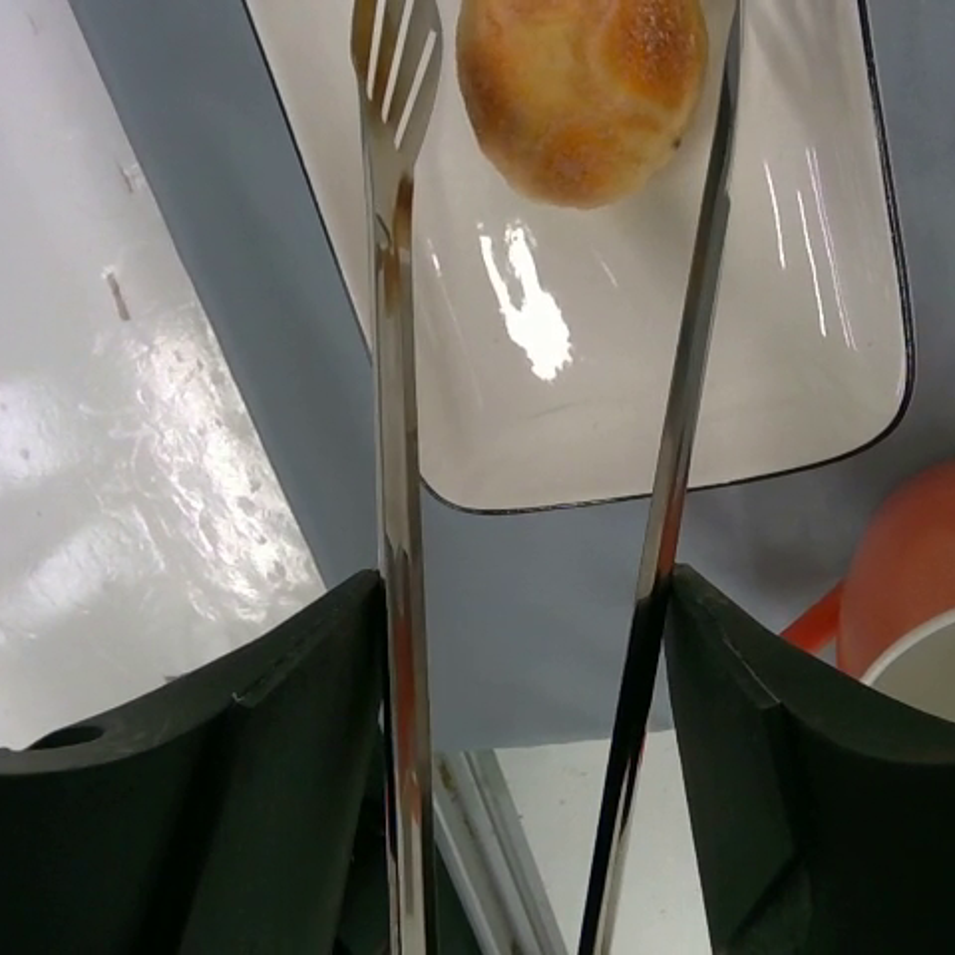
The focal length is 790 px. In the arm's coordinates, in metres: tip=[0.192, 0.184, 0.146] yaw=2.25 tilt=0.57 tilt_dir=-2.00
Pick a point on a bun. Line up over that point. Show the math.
Bun: at (577, 88)
Where the gripper would land: (632, 425)
Error right in the picture ≈ -0.006 m
Error up in the picture ≈ 0.091 m
Picture right, in the arm's axes = (cos(yaw), sin(yaw)) = (cos(2.25), sin(2.25)) = (-0.628, 0.778)
Picture up, in the arm's axes = (-sin(yaw), cos(yaw)) = (-0.778, -0.628)
Move = error right × picture right + error up × picture up = -0.006 × (-0.628, 0.778) + 0.091 × (-0.778, -0.628) = (-0.067, -0.062) m
New position = tip + move = (0.192, 0.184) + (-0.067, -0.062) = (0.125, 0.122) m
Length of the move = √((-0.067)² + (-0.062)²) = 0.091 m
Lined up already (within 0.02 m)? 0.091 ≥ 0.02, so no
